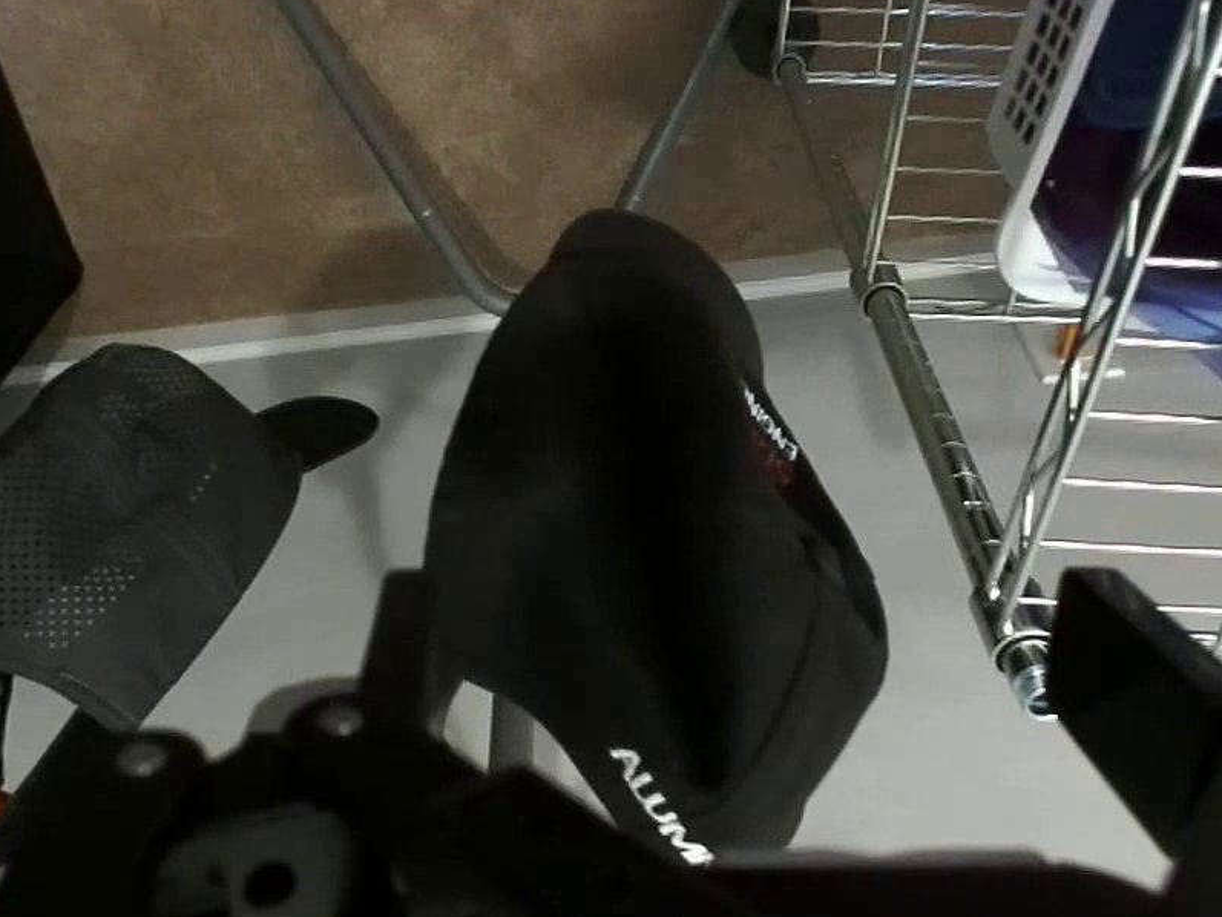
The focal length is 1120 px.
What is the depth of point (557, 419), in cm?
33.0
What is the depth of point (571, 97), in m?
1.289
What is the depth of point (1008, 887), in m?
0.094
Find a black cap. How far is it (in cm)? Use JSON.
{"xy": [663, 611], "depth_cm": 29.4}
